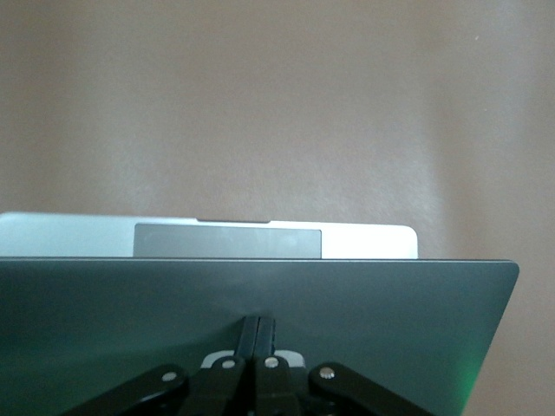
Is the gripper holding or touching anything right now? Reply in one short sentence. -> The gripper doesn't appear to be holding anything.
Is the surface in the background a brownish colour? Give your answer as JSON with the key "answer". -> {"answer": "yes"}
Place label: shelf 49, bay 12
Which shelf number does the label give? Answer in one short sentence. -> The label gives shelf 49.
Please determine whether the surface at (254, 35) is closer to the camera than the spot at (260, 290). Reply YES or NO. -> NO
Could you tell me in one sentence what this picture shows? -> A silver laptop-like device with a grey trackpad lies on a plain brown surface, partly hidden behind a dark panel with black gripper parts in front of it.
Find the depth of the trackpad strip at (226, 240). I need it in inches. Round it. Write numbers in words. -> ten inches
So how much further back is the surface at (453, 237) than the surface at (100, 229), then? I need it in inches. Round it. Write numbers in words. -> three inches
